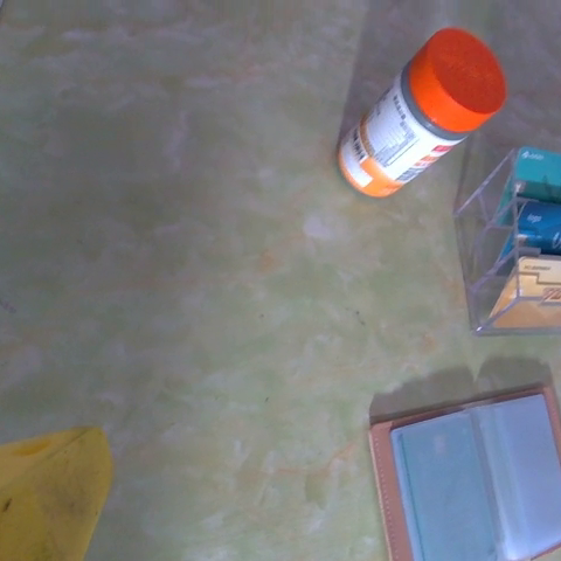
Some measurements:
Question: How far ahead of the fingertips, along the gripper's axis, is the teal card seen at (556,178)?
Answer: 25.6 centimeters

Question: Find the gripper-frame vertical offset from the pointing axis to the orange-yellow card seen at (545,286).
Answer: down 9.4 centimeters

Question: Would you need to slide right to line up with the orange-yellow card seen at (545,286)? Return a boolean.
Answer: true

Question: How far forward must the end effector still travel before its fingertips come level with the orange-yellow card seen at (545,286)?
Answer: 22.3 centimeters

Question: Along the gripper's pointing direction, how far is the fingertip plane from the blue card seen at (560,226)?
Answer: 24.2 centimeters

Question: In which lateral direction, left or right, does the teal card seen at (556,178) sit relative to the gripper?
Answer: right

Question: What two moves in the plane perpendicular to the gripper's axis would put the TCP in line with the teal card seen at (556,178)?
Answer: right 15.5 centimeters; down 2.3 centimeters

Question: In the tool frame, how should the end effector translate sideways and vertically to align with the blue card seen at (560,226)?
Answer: right 16.0 centimeters; down 5.5 centimeters

